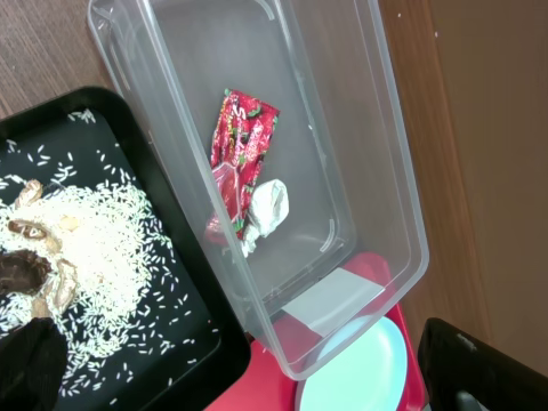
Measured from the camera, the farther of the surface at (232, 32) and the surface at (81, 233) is the surface at (232, 32).
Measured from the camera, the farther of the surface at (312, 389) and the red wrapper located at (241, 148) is the surface at (312, 389).
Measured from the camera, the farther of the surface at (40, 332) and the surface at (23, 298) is the surface at (23, 298).
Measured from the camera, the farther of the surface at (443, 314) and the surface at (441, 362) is the surface at (443, 314).
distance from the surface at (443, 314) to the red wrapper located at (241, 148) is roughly 44.5 centimeters
